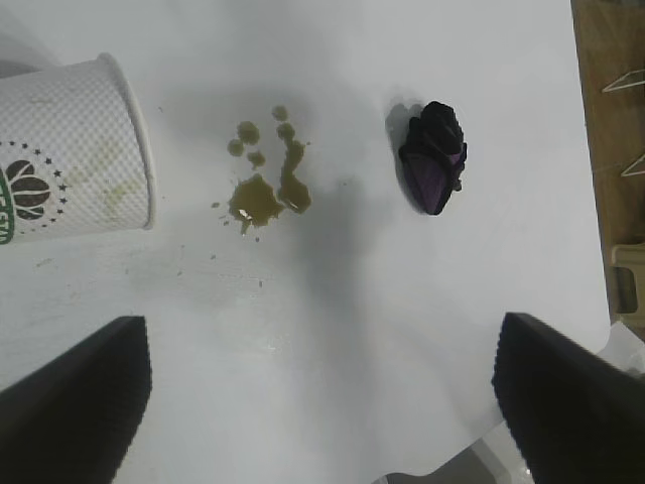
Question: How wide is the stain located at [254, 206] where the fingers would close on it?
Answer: 1.3 inches.

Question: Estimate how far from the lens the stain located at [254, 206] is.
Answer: 13.9 inches.

